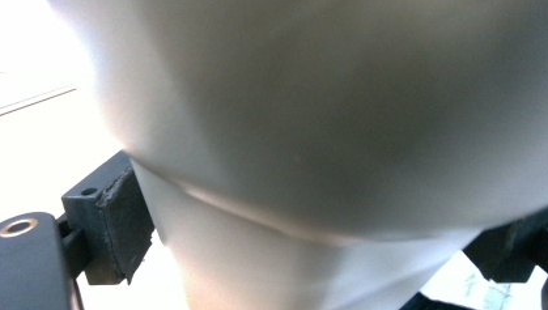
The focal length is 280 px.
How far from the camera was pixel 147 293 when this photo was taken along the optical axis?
0.121 meters

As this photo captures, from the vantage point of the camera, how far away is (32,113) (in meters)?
0.230

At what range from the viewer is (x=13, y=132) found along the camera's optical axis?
209mm

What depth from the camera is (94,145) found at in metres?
0.209

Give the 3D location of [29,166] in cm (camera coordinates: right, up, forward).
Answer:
(-16.0, -0.8, 18.5)

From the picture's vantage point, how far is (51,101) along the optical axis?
0.809 feet

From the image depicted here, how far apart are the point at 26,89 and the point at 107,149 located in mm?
98

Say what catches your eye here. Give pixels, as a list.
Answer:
- cup wall [311, 128]

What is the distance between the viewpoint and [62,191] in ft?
0.569

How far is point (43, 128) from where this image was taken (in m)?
0.217

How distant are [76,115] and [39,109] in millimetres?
31

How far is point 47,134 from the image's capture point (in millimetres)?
212

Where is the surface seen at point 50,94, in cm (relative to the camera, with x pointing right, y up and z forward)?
(-19.8, 5.3, 24.9)
